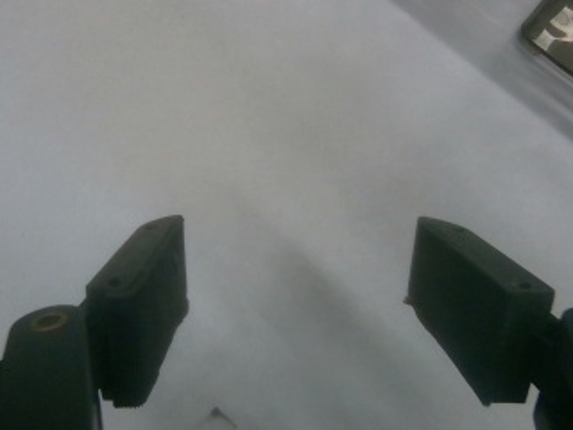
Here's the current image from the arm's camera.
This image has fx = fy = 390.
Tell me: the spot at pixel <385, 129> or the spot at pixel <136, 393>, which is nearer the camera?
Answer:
spot at pixel <136, 393>
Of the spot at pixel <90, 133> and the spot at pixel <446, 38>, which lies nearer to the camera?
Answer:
spot at pixel <90, 133>
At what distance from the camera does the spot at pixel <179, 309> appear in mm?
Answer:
91
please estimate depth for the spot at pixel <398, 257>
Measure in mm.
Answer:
148
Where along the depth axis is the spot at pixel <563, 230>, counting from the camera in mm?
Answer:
156
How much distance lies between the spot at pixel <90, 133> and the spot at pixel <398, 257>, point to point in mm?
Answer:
131
